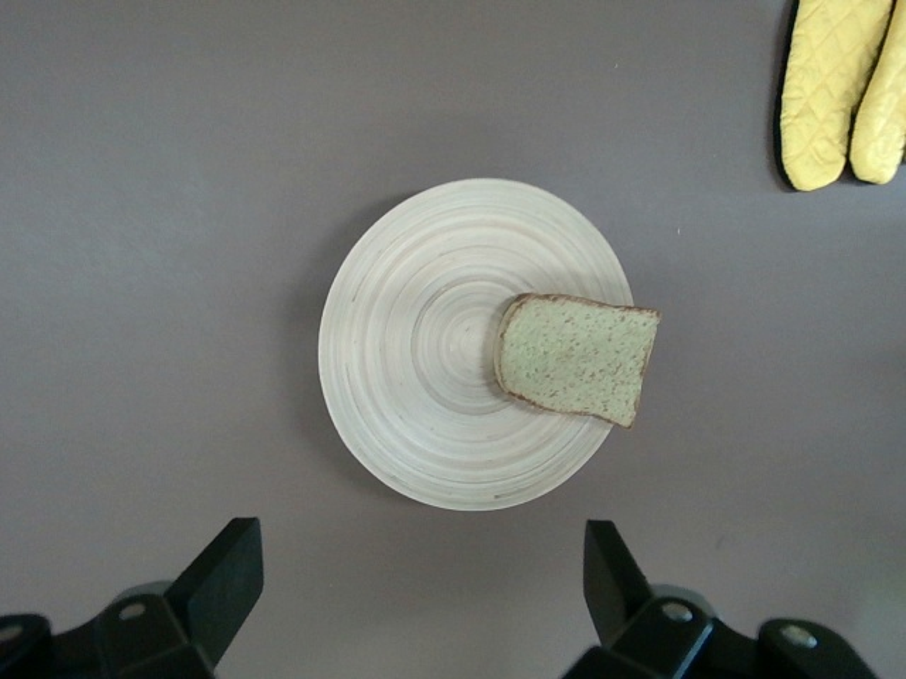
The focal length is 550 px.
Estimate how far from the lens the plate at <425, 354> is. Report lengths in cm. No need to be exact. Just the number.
50

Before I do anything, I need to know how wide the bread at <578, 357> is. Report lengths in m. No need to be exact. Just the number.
0.14

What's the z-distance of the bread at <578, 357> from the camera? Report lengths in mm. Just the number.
511

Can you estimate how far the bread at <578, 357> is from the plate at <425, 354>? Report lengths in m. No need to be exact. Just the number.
0.14

